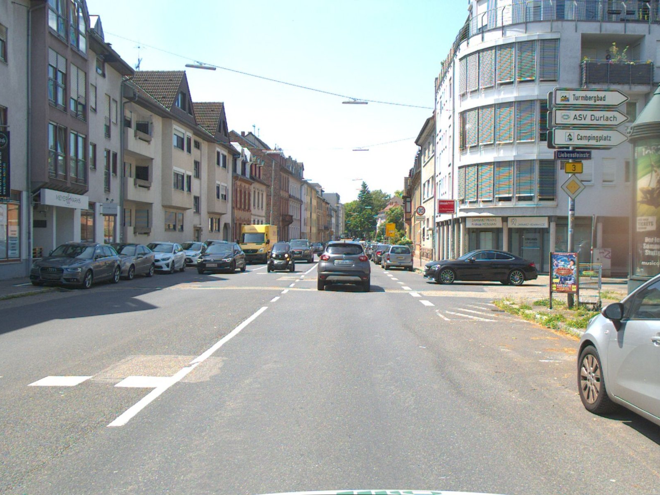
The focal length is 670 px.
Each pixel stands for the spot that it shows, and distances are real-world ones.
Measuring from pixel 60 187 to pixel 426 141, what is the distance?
1316 inches

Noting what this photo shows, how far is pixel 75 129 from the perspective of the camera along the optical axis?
30140mm

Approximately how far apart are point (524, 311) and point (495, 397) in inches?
344

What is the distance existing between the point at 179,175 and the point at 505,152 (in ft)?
84.1

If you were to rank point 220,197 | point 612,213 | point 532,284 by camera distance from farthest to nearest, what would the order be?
point 220,197
point 612,213
point 532,284

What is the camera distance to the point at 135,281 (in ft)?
85.0

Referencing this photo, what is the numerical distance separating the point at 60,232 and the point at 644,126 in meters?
25.4

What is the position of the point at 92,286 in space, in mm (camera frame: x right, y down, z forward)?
(-8206, 1288, 23382)

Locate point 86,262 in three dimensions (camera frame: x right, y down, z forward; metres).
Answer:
(-8.15, 0.47, 22.64)

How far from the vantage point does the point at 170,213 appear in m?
48.0

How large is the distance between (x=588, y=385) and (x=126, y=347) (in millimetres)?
6139

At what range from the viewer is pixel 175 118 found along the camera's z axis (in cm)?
4654

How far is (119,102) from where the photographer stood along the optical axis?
38.6 m

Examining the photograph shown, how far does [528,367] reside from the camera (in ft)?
27.5

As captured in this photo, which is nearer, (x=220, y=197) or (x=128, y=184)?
(x=128, y=184)

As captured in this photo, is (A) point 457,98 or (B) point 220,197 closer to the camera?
(A) point 457,98

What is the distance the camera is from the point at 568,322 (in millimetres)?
12271

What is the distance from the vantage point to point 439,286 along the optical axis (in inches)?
931

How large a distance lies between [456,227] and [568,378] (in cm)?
3107

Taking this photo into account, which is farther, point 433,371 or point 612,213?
point 612,213

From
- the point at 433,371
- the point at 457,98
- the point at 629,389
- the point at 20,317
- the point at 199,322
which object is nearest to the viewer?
the point at 629,389

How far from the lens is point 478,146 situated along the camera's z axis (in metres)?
34.2

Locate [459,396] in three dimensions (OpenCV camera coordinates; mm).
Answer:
(1319, 1438, 6727)
